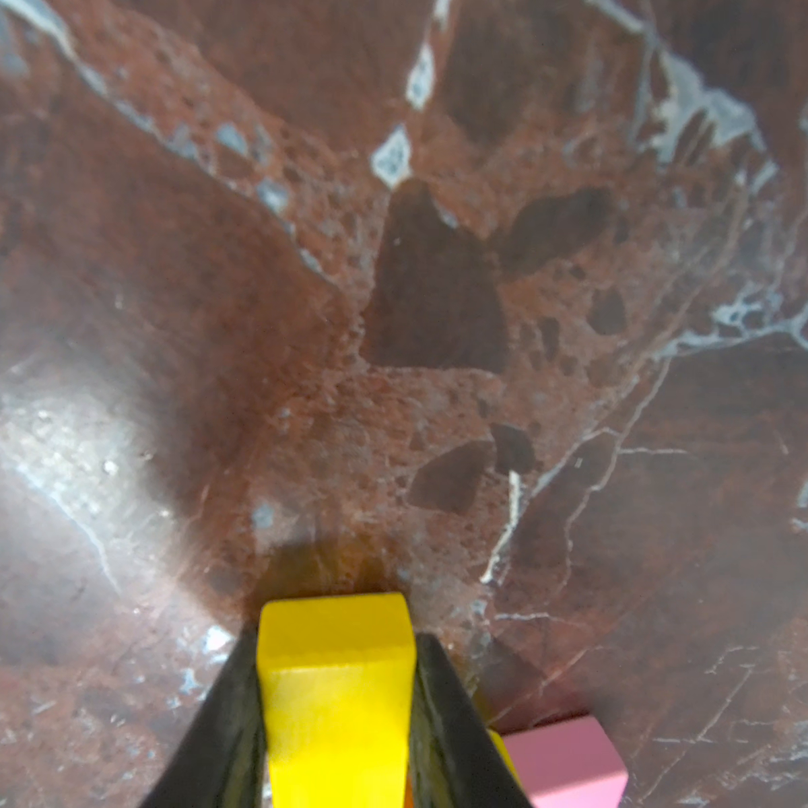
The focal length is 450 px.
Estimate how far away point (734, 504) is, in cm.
10.4
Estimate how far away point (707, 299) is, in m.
0.081
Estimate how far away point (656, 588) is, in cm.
11.2
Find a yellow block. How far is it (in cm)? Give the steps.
Location: (335, 646)
Edge pixels: (262, 700), (411, 700)
Apparent size = 411 - 262 = 149 px
Real size: about 2.8 cm
Distance from the camera = focal length * real size / apparent size = 450 * 2.8 / 149 = 8.5 cm
